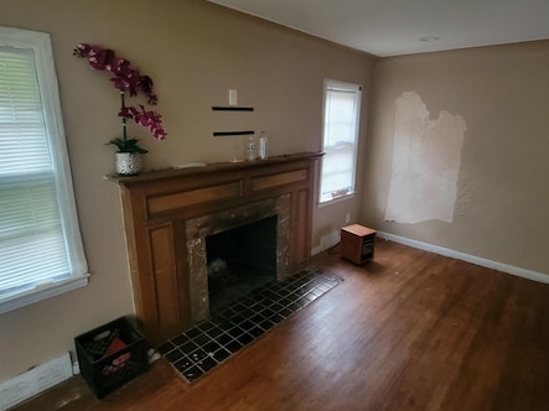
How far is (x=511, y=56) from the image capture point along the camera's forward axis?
2.95 m

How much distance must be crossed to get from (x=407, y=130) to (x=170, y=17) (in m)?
2.88

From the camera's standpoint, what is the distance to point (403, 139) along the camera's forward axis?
383cm

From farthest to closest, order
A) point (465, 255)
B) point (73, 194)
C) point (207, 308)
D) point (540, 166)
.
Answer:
point (465, 255)
point (540, 166)
point (207, 308)
point (73, 194)

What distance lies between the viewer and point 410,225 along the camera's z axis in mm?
3967

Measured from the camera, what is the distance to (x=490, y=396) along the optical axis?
188cm

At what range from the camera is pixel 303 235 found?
3302mm

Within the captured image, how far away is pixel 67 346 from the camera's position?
1928 mm

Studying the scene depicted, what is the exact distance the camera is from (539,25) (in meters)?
2.35

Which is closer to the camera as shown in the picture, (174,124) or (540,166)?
(174,124)

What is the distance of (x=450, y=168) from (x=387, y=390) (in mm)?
2544

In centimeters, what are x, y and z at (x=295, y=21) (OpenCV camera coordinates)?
(17, -145, 250)

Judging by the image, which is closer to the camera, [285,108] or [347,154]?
[285,108]

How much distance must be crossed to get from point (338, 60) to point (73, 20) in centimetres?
251

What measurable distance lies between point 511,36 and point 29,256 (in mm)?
3877

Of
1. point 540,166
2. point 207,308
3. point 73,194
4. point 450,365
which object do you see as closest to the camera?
point 73,194

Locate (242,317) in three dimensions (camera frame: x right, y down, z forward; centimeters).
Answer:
(-26, 90, 258)

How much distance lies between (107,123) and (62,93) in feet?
0.81

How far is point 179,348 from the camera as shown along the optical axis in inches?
88.0

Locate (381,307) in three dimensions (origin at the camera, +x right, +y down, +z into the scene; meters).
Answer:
(0.91, 0.87, 2.73)

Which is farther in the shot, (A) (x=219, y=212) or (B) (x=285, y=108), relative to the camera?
(B) (x=285, y=108)

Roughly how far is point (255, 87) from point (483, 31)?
192 cm

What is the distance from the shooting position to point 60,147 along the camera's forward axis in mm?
1671
